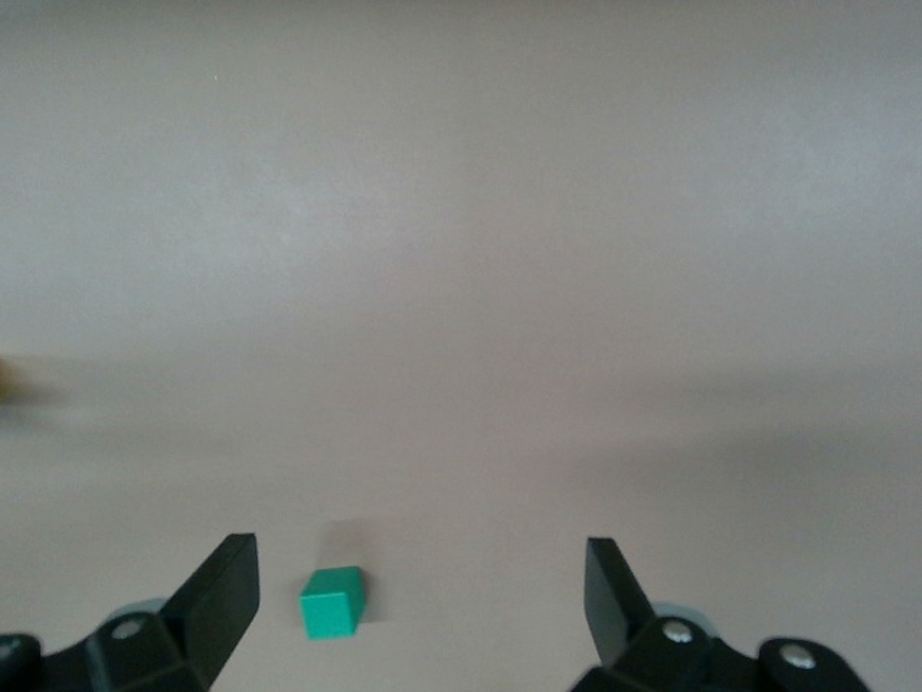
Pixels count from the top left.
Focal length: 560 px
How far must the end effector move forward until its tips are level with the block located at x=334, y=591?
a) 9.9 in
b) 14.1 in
b
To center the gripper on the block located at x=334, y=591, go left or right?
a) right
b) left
b
